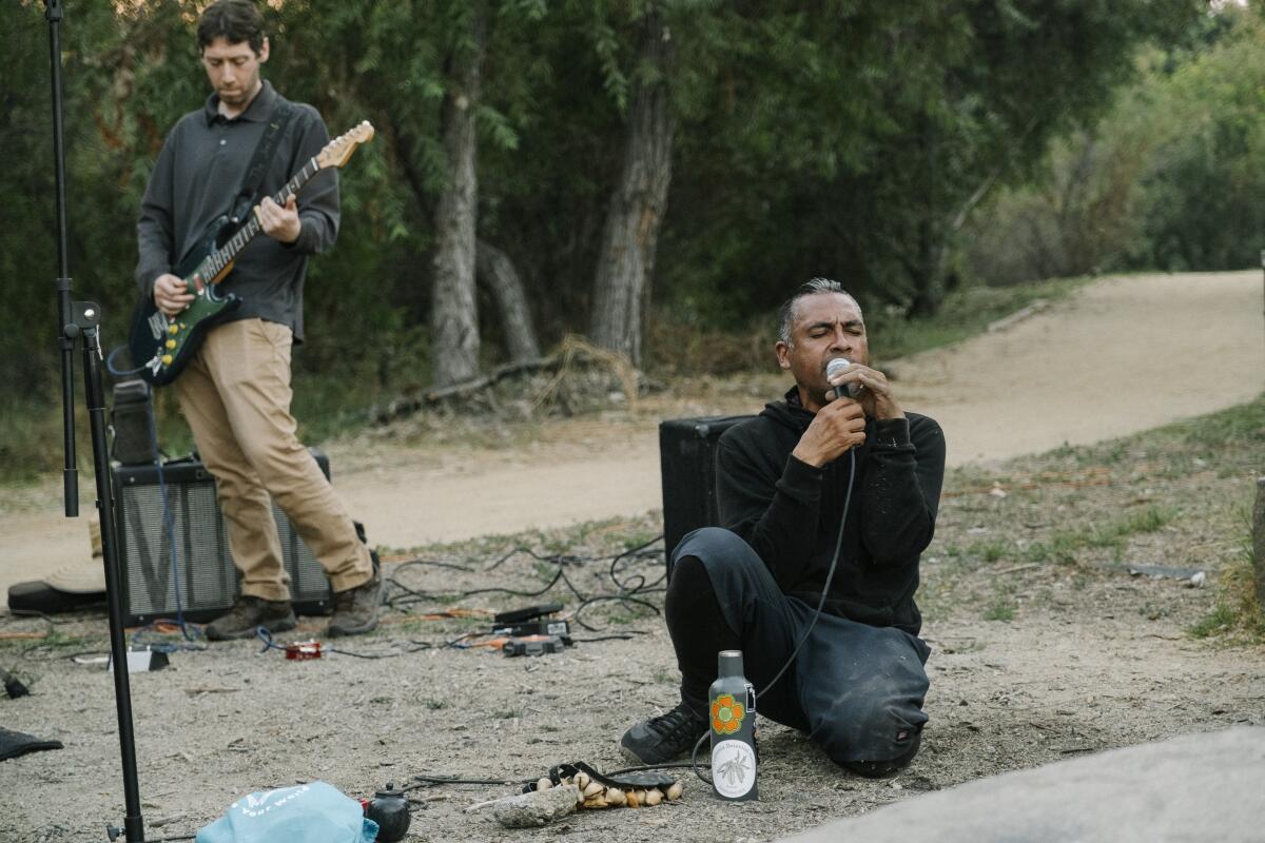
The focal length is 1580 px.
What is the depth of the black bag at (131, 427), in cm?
694.9
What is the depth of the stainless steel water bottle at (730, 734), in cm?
386.5
